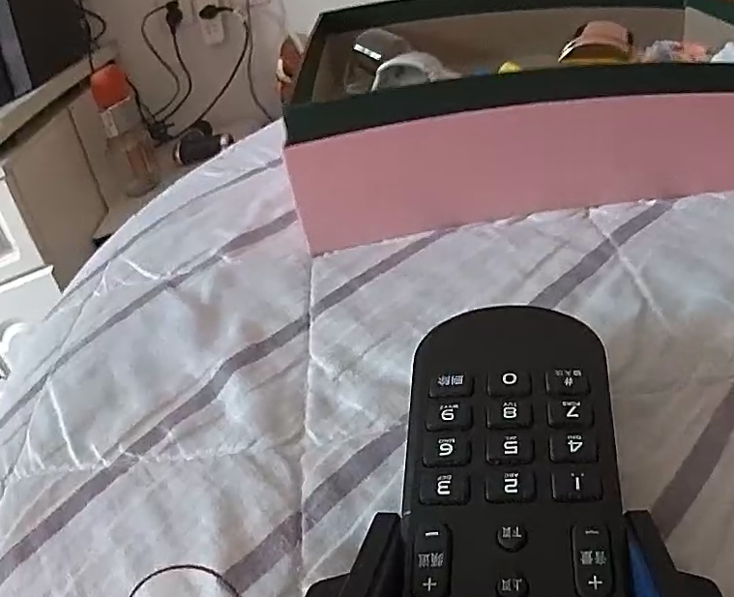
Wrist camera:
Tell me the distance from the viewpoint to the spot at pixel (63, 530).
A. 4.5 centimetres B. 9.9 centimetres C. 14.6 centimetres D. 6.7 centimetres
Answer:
C
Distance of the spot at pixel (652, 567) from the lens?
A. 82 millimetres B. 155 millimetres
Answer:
A
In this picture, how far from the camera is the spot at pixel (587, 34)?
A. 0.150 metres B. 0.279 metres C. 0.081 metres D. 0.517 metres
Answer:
B
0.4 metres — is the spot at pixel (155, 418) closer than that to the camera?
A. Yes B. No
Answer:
A
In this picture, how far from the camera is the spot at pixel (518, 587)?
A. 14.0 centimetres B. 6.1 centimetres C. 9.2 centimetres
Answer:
C
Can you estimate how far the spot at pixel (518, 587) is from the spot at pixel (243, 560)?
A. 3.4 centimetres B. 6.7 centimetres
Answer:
B
